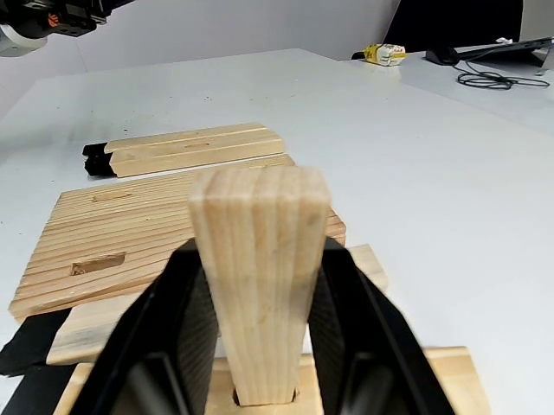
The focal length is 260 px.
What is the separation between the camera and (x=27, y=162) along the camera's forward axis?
32.5cm

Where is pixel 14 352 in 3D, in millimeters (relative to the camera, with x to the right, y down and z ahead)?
(-139, 71, 140)

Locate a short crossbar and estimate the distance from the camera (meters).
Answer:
[260, 269], 0.070 meters

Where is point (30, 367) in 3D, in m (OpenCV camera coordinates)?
(-0.125, 0.076, 0.135)

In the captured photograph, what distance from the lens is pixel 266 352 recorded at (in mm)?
92

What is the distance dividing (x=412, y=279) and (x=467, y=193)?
12.9 centimetres

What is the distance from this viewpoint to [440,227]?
0.212 meters

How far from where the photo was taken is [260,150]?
1.020ft

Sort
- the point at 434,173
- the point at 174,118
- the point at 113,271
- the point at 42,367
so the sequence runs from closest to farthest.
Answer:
the point at 42,367 < the point at 113,271 < the point at 434,173 < the point at 174,118

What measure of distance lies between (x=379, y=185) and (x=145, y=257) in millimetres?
218

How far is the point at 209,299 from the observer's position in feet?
0.243

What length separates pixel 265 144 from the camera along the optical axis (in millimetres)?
309

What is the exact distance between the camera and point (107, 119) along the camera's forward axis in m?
0.422

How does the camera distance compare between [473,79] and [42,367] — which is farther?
[473,79]

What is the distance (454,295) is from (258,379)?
0.456 feet

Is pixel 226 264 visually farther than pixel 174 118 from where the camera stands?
No

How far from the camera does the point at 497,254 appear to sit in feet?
0.626

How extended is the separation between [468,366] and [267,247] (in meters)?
0.140
